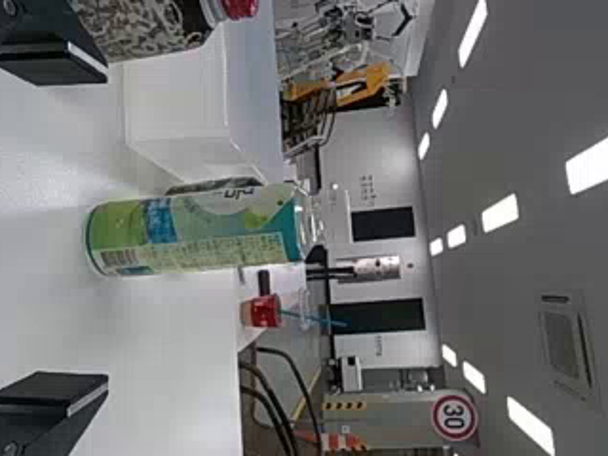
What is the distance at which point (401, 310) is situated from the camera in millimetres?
7948

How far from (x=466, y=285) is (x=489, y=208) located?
174.2 cm

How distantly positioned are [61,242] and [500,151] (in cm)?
514.5

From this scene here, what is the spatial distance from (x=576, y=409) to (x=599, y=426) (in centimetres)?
29.5

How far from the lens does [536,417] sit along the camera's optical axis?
14.195 ft

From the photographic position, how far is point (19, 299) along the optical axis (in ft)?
0.731

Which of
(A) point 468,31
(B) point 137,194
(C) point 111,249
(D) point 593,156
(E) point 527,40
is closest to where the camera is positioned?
(C) point 111,249

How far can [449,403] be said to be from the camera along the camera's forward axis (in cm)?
420.2

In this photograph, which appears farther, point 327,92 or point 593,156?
point 327,92

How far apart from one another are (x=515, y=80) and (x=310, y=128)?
221.9 cm

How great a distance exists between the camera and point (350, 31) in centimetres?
382.6

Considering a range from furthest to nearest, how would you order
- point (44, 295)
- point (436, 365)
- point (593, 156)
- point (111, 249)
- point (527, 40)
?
point (436, 365) → point (527, 40) → point (593, 156) → point (111, 249) → point (44, 295)

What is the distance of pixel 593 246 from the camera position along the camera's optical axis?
309.2 centimetres

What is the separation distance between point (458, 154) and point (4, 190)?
6.622 meters

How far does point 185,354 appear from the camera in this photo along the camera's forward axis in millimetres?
418

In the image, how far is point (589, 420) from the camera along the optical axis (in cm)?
334.0

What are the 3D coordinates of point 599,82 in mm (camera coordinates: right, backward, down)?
(2098, -2896, -1034)

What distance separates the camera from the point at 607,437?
3.145 metres

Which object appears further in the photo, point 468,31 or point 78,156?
point 468,31

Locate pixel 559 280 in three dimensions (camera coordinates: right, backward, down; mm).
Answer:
(2272, -3642, 466)

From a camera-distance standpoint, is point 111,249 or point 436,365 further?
point 436,365

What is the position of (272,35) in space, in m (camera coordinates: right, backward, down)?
(-0.048, -0.627, -0.295)

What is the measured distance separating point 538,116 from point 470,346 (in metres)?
4.054
